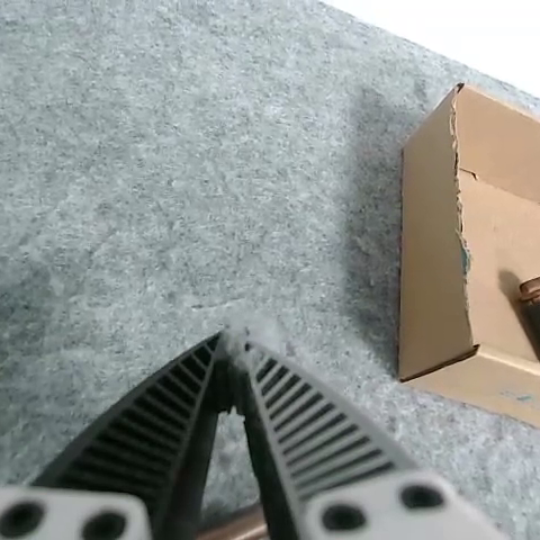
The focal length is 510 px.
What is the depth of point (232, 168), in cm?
25.0
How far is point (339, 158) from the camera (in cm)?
28.1
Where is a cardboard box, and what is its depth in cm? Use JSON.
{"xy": [512, 201], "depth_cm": 31.4}
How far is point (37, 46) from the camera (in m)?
0.241
